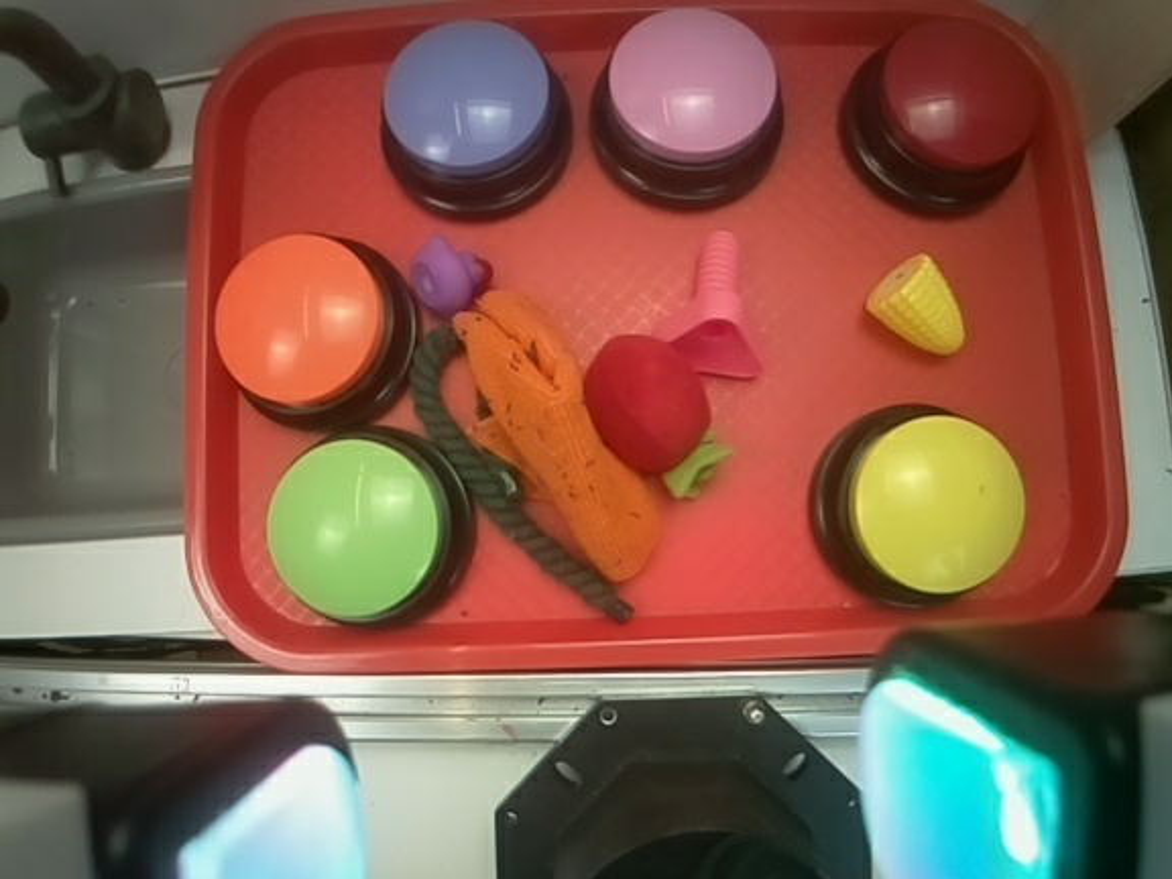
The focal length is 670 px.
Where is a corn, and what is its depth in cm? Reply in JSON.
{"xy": [918, 306], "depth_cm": 27.4}
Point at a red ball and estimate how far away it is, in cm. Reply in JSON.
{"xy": [646, 401], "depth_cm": 26.3}
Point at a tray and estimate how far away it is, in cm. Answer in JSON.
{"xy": [794, 245], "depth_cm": 30.3}
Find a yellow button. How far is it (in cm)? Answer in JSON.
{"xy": [936, 501], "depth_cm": 26.0}
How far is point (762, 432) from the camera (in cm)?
29.9
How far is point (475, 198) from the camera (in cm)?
29.8
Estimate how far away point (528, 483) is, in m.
0.293
